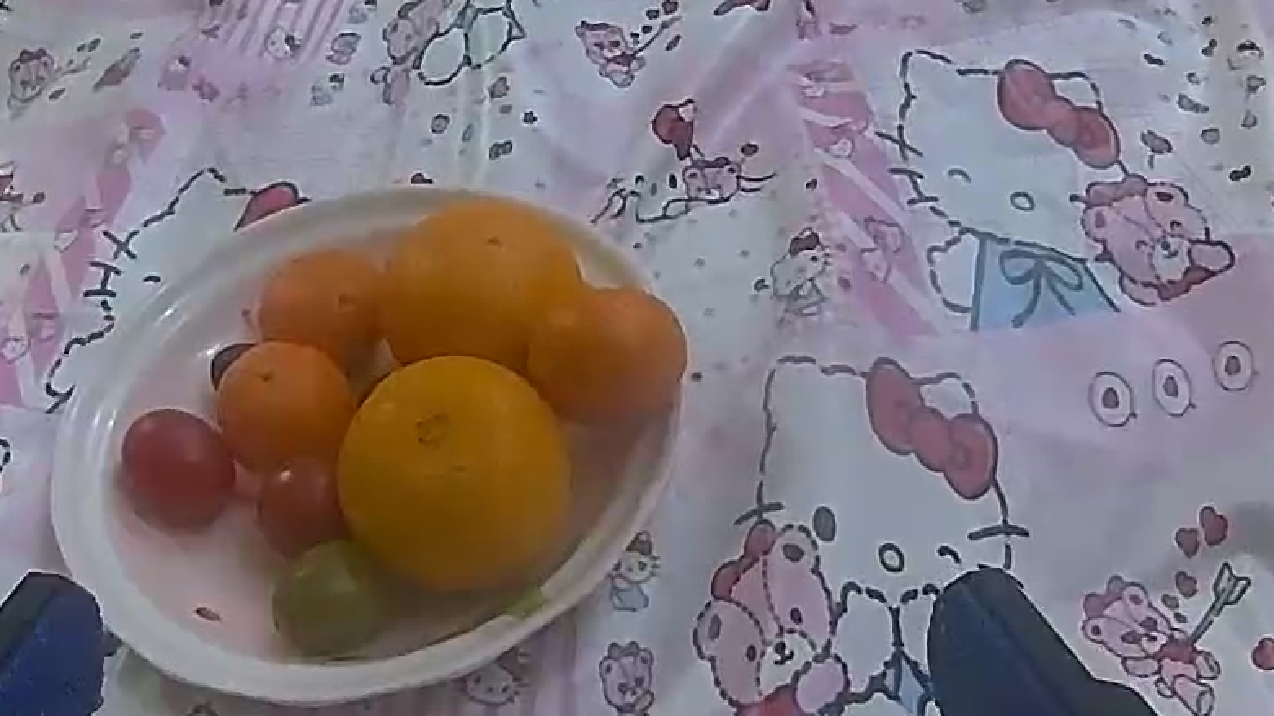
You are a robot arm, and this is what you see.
In the horizontal range covered by the dark fruit located at (178, 473) and the orange located at (451, 465), is the orange located at (451, 465) at the right or left end? -> right
Which side of centre would the plate located at (178, 597) appear on in a copy of this photo wrongly mirrored left-to-right once, right or left? -> right
Suppose the camera were aimed squarely at the dark fruit located at (178, 473). Which way, left or right, should it pan to center the orange located at (451, 465)? -> right
